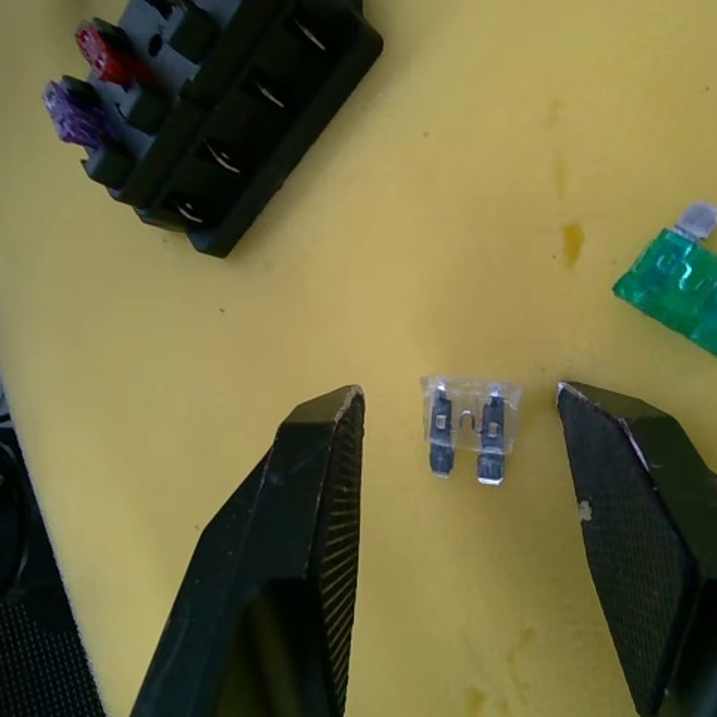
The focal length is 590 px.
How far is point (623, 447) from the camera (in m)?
0.073
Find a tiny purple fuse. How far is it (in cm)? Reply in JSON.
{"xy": [79, 123], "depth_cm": 12.6}
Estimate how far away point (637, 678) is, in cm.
7.1
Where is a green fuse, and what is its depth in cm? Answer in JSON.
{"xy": [698, 292], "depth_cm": 8.6}
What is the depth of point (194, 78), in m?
0.117
